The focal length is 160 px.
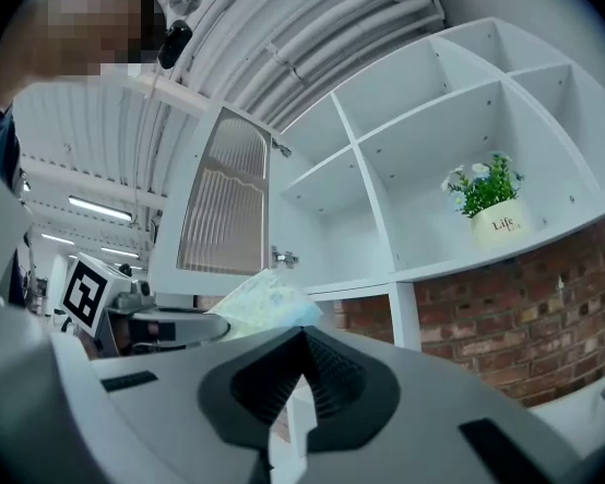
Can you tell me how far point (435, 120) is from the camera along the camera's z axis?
27.0 cm

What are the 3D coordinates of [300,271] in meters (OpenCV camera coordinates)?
(-0.005, 0.089, 0.491)

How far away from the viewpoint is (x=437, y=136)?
0.31 meters

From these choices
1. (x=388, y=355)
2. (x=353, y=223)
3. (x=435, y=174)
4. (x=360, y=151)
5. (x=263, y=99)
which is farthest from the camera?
(x=263, y=99)

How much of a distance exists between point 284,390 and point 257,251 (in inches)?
13.78

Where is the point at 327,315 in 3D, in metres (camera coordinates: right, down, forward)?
(0.082, 0.245, 0.522)

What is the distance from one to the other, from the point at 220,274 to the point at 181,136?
208.2cm

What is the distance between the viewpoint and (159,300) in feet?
5.20

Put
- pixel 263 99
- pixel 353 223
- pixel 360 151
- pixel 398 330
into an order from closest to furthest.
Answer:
1. pixel 398 330
2. pixel 360 151
3. pixel 353 223
4. pixel 263 99

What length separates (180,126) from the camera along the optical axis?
4.384 feet

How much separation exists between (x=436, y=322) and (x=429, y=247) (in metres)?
0.24

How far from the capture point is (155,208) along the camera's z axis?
233.0 centimetres

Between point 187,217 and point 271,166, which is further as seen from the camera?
point 271,166

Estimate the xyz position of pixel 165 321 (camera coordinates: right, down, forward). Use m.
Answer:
(-0.134, 0.077, 0.124)

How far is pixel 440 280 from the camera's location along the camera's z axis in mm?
415

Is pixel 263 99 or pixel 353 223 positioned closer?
pixel 353 223

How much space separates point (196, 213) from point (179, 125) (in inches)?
75.01

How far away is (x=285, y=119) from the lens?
113.4cm

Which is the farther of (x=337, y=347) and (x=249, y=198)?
(x=249, y=198)

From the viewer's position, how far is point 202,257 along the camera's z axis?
308mm

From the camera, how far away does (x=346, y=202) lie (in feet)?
1.96

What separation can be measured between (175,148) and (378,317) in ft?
8.32

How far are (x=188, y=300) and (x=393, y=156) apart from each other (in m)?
2.50
